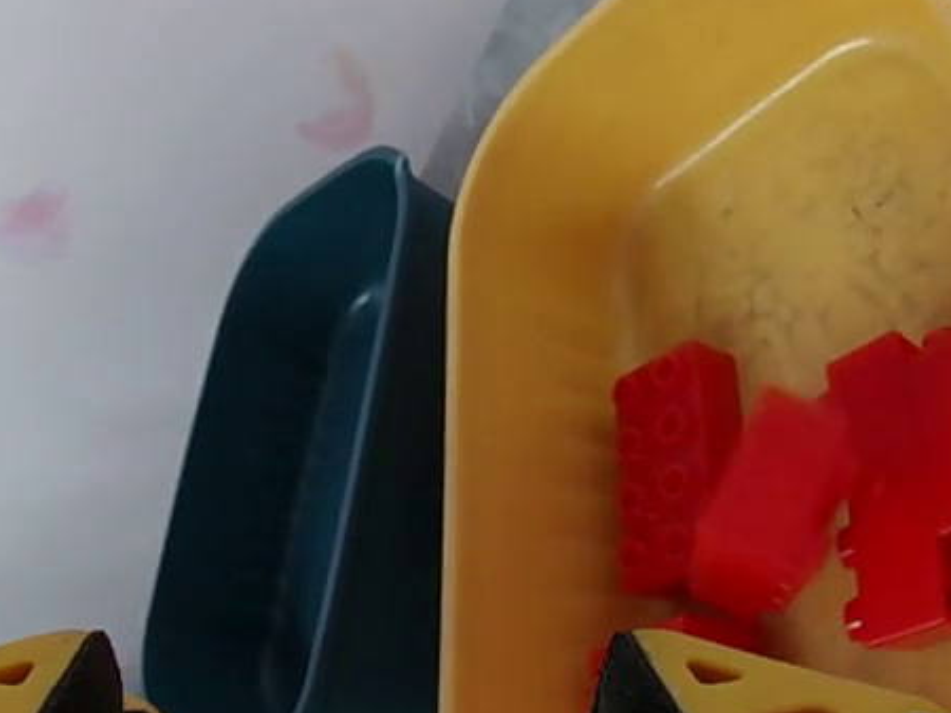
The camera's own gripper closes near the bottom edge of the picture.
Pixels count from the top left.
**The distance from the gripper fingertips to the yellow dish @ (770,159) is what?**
Roughly 21.2cm

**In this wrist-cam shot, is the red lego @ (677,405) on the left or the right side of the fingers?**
Right

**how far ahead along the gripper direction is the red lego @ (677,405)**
Roughly 12.1cm

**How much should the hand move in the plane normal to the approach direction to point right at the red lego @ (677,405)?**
Right by 8.6cm / down by 5.9cm

